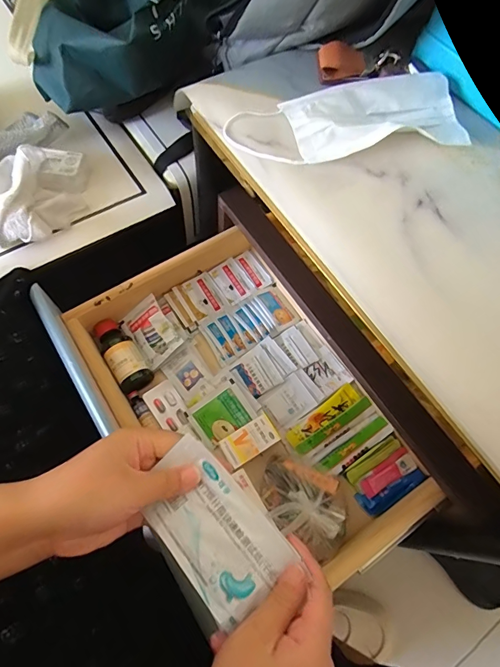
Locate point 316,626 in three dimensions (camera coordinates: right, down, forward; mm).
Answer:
(40, 179, 248)

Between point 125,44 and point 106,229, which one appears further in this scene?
point 106,229

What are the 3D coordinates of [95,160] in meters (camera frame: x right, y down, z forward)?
(-0.200, -0.223, 0.525)

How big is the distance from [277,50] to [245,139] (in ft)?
0.46

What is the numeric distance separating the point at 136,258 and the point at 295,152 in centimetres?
31.4

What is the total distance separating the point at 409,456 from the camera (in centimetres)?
50.0

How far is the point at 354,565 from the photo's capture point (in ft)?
1.32

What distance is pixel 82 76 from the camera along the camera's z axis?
0.47 m

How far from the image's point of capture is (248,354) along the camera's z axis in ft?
1.78

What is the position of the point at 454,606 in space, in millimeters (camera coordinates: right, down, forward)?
(366, 488, 727)

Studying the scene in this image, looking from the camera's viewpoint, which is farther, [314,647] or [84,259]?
[84,259]

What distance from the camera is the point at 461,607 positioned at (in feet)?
2.38

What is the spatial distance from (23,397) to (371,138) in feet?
1.44

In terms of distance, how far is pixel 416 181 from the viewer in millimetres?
375

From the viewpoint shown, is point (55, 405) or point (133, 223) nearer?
point (55, 405)

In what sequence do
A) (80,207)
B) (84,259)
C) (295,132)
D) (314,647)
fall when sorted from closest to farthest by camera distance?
(314,647)
(295,132)
(80,207)
(84,259)

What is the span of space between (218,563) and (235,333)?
12.62 inches

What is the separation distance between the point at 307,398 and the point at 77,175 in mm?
405

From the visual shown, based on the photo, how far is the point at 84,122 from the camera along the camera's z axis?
0.56 m

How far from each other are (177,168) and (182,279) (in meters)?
0.15

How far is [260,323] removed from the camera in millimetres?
562

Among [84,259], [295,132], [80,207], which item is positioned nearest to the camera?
[295,132]

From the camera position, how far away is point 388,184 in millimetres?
372
